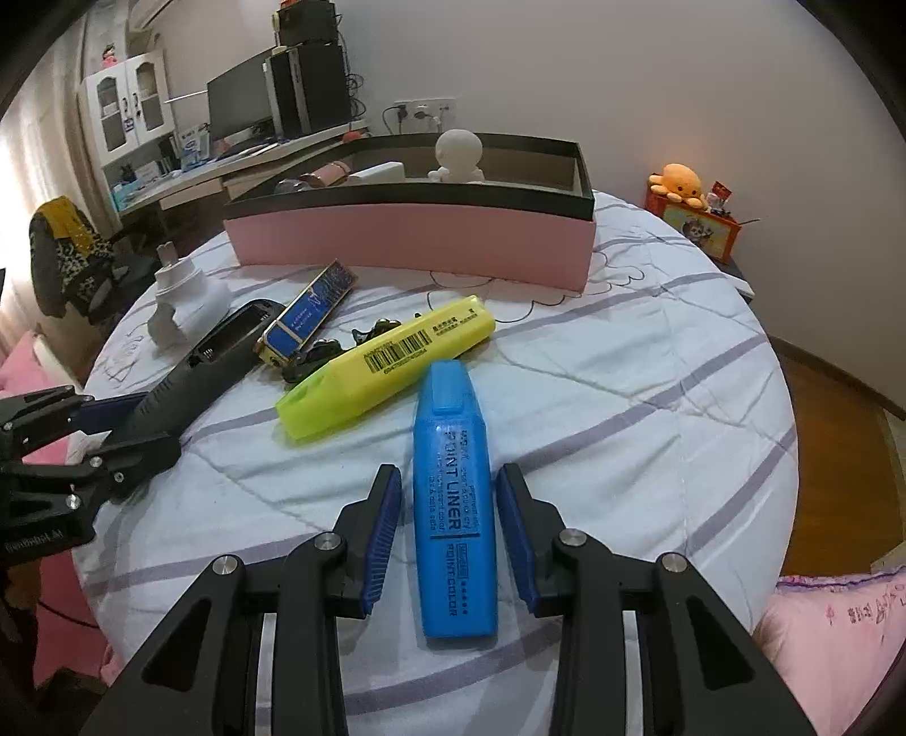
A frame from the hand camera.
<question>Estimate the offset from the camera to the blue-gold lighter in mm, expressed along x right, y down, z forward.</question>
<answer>-73, -38, 174</answer>
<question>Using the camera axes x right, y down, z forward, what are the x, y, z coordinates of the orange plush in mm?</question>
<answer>730, -627, 752</answer>
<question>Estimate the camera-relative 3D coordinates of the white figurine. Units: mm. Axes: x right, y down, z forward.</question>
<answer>12, -210, 262</answer>
